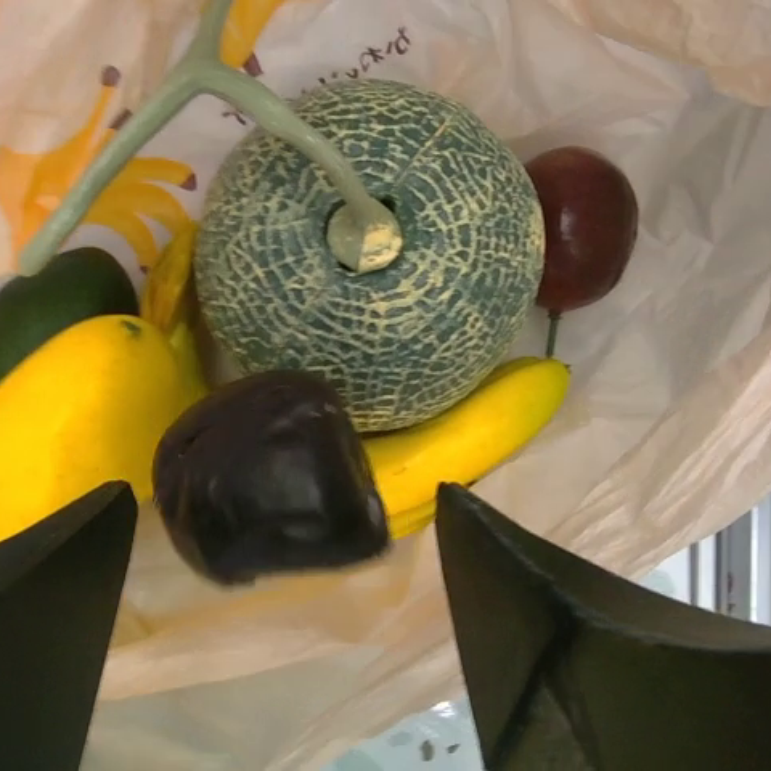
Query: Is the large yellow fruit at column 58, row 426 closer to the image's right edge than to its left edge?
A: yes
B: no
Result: B: no
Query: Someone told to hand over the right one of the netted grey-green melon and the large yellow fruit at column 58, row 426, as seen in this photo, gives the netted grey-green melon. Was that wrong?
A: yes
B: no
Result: B: no
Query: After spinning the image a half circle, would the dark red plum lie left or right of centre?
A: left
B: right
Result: A: left
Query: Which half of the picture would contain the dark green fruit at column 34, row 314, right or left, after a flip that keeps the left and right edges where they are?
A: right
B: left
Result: B: left
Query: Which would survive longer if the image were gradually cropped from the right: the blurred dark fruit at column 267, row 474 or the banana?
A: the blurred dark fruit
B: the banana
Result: A: the blurred dark fruit
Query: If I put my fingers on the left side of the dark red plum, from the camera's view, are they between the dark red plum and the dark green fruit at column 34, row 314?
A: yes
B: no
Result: A: yes
